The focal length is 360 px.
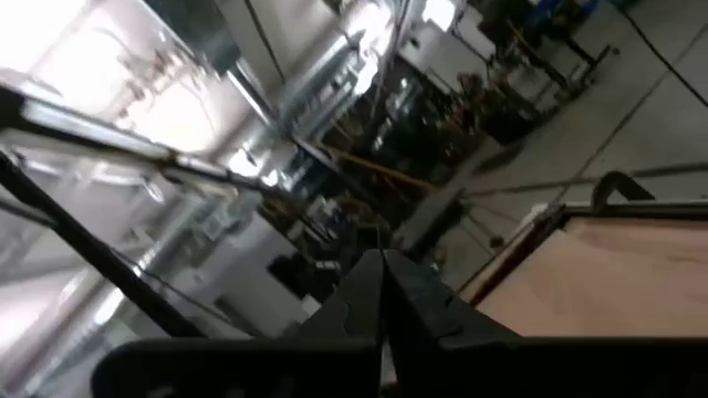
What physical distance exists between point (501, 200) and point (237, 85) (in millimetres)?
2987

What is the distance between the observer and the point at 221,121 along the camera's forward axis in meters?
3.990

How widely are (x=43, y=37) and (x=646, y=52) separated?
4665mm

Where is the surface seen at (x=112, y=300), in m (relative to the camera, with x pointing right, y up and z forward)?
(-2.564, -1.066, 3.827)

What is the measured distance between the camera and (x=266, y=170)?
4.745 m

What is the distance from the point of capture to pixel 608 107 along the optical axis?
312.2cm

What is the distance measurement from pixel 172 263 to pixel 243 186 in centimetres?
130.3

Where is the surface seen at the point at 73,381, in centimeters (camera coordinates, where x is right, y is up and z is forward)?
(-290.2, -189.4, 372.6)

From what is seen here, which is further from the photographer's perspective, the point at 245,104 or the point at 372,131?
the point at 372,131

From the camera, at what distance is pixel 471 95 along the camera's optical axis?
15.690ft

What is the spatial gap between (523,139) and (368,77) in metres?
2.232

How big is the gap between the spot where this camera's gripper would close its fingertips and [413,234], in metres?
1.192

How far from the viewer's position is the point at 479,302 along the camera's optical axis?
50.9 cm

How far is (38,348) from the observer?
347.9 centimetres

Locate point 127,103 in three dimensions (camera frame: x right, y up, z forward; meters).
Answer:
(-1.796, 0.786, 2.868)

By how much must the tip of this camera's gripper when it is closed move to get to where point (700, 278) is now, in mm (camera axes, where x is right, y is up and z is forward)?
(405, -73, 315)

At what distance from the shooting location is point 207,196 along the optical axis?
15.041 feet

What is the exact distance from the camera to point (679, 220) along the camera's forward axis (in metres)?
0.510

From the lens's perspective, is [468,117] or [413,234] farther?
[468,117]

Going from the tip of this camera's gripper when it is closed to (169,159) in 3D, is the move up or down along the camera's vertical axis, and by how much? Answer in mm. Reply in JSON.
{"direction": "up", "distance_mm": 357}

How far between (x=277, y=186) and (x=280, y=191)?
8.8cm

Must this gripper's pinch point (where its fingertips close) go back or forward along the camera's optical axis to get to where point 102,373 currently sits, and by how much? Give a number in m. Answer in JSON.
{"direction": "back", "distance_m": 0.073}

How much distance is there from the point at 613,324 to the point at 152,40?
3.304 metres

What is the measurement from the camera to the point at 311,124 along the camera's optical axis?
519.4 centimetres

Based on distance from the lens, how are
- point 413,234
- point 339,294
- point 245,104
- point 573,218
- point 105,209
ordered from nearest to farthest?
point 339,294
point 573,218
point 413,234
point 105,209
point 245,104

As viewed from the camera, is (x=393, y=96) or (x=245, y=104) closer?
(x=245, y=104)

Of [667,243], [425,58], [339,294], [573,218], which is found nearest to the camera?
[339,294]
